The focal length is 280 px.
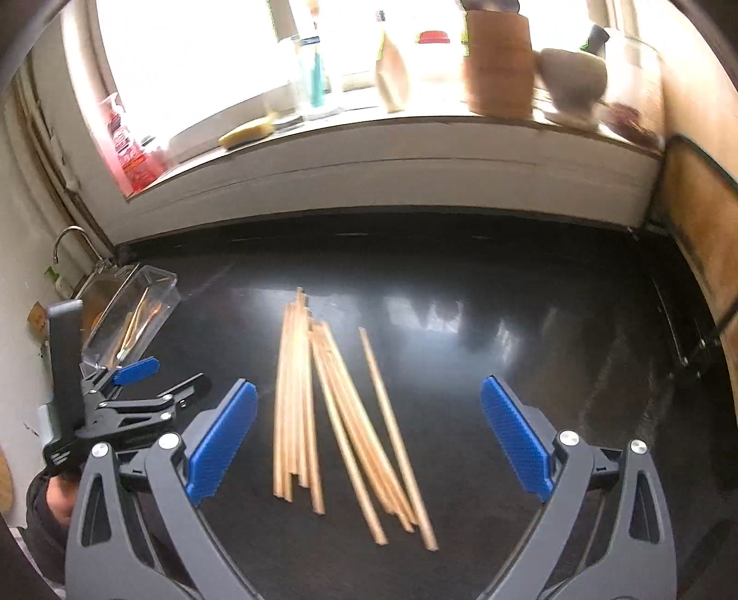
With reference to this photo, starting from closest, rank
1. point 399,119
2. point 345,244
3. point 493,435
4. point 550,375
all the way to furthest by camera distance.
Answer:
1. point 493,435
2. point 550,375
3. point 399,119
4. point 345,244

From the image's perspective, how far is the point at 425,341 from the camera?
0.295m

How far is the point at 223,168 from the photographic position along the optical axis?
1.329 ft

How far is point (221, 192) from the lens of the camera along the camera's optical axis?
1.468 feet

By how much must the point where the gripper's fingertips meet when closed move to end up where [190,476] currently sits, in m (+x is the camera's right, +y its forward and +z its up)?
(-0.052, -0.073, -0.012)

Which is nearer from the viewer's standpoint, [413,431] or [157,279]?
[413,431]

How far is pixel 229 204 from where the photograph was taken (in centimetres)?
46.9

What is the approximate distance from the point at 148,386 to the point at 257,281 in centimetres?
24.8

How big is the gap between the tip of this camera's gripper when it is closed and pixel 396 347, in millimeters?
170

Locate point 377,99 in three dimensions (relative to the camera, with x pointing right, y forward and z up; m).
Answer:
(0.010, 0.332, 0.295)

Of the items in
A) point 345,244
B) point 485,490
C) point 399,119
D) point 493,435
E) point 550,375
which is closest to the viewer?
point 485,490

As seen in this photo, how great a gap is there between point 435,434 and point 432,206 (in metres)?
0.300

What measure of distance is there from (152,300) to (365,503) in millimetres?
543

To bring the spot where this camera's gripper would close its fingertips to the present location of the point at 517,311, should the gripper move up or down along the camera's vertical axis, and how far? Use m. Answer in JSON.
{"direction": "up", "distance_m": 0.027}

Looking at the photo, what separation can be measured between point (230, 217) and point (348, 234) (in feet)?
0.836

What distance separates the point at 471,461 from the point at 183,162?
0.740m

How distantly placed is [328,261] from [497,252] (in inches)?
9.56

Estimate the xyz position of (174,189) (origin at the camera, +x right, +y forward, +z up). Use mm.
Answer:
(-417, 458, 243)

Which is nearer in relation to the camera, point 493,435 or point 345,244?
point 493,435

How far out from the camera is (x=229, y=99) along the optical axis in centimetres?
37.4

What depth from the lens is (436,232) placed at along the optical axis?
39.9 centimetres

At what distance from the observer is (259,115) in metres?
0.387

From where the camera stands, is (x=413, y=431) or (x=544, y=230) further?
(x=544, y=230)

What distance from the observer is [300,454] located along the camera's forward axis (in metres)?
0.234

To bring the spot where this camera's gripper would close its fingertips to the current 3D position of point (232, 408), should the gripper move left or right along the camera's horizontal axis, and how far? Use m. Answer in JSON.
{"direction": "left", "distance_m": 0.051}

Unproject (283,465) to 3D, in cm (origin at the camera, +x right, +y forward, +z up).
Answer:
(-8.3, 22.9, -15.5)

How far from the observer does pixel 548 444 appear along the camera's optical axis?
0.065 meters
